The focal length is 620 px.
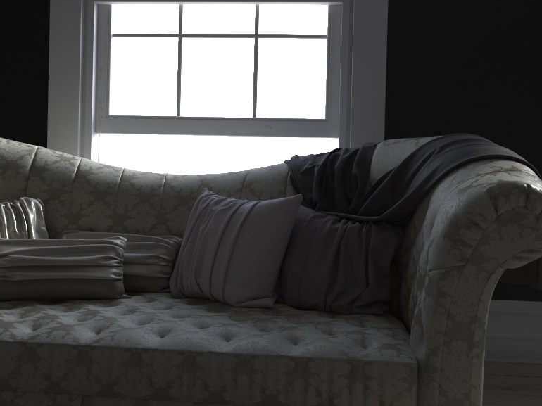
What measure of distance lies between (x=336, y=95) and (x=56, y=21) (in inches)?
62.5

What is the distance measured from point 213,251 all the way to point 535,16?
2.20 metres

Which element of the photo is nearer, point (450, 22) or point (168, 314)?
point (168, 314)

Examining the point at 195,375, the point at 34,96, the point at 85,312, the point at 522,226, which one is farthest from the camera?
the point at 34,96

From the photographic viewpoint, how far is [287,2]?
131 inches

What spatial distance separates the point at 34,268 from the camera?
2.38 meters

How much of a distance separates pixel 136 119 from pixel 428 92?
161cm

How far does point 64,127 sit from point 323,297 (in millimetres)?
1925

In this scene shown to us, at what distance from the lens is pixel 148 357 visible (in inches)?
73.6

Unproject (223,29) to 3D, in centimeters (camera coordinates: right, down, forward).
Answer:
(-26, -96, 346)

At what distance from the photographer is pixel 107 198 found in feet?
9.43

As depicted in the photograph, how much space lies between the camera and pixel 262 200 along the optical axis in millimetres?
2775

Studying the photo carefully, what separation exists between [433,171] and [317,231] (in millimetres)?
508

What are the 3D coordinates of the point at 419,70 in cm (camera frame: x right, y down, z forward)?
(81, -72, 337)

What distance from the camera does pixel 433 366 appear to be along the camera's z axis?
176 cm

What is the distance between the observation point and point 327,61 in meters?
3.37

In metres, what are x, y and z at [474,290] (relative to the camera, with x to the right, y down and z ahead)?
(0.57, 0.25, 1.73)

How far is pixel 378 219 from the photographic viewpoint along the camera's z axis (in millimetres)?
2322

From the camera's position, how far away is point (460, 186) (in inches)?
75.3

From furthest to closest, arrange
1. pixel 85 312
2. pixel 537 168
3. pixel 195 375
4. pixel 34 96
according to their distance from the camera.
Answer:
pixel 34 96 → pixel 537 168 → pixel 85 312 → pixel 195 375

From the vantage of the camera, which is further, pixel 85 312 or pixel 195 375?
pixel 85 312

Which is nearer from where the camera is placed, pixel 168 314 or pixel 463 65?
pixel 168 314

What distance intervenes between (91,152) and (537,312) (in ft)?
8.45
